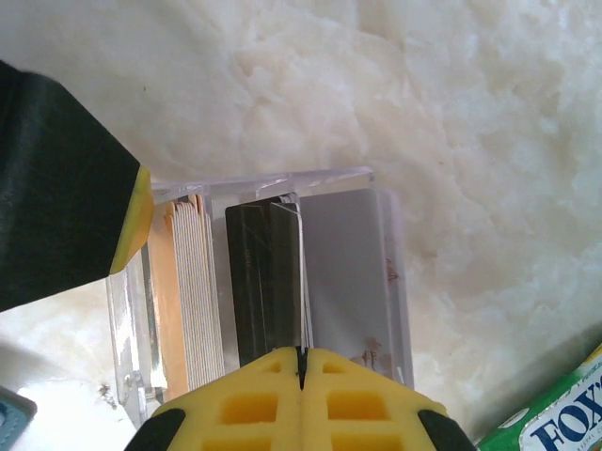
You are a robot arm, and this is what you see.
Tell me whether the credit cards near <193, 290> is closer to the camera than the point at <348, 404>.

no

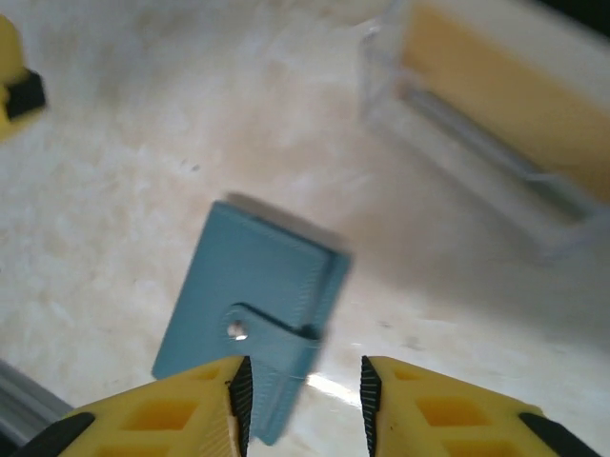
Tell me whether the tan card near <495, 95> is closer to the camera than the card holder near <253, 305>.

yes

